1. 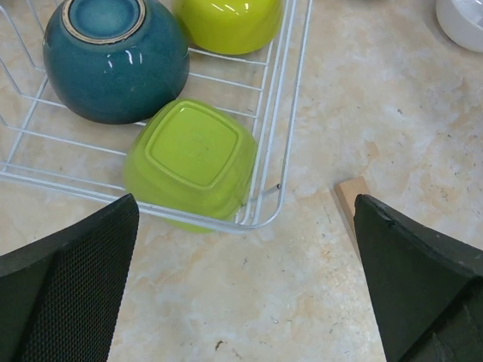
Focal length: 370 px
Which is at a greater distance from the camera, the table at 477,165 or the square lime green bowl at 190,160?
the table
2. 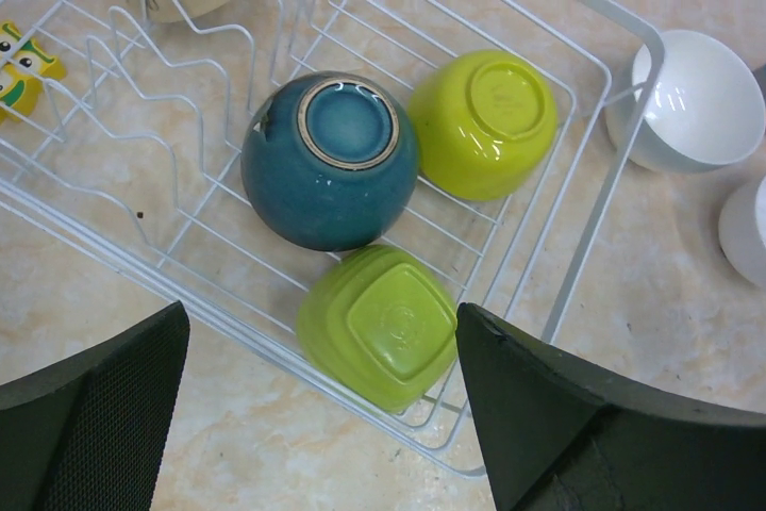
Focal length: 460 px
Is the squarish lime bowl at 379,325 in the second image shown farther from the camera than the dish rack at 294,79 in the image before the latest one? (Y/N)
N
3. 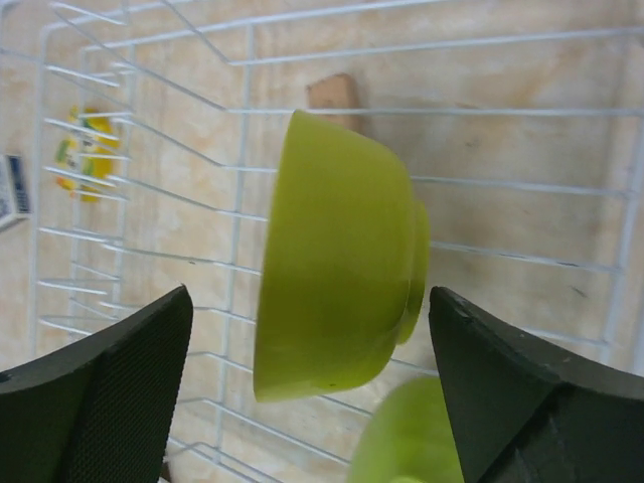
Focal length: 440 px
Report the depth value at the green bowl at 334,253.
approx. 0.125 m
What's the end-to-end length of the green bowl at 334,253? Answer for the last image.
approx. 0.087 m
